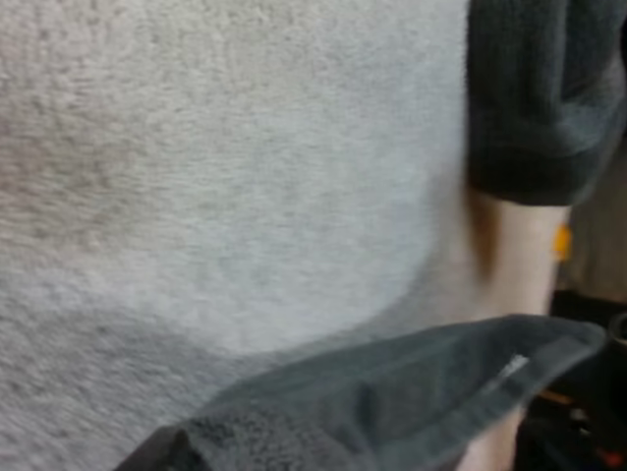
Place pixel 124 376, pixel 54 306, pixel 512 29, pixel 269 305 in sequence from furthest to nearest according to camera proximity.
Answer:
1. pixel 512 29
2. pixel 269 305
3. pixel 124 376
4. pixel 54 306

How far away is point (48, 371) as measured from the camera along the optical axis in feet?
0.476

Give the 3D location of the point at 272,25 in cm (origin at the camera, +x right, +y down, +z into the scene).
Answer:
(-1.2, -6.4, 18.5)

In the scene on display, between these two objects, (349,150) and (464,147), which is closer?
(349,150)

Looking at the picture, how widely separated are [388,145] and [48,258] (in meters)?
0.166

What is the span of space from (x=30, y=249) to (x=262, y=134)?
0.082 m

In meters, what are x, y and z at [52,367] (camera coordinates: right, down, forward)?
(-0.063, 0.032, 0.146)

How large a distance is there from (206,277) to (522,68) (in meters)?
0.205

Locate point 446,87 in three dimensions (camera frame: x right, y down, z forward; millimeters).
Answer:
(68, -76, 308)

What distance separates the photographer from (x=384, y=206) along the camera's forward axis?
27.9 centimetres

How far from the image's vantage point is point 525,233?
0.540m

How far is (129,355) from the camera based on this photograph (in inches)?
6.52

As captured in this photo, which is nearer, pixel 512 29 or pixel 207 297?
pixel 207 297

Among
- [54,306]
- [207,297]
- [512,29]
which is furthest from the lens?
[512,29]

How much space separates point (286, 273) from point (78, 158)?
99 mm

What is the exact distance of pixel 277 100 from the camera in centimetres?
19.5

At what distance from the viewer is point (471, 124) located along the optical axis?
1.130 feet

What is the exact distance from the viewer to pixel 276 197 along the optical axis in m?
0.206

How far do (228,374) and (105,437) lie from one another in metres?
0.050

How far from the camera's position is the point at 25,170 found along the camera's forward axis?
129 millimetres

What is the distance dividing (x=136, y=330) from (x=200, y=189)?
0.044 meters

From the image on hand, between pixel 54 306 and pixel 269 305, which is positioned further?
pixel 269 305

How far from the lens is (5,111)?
12.3 cm
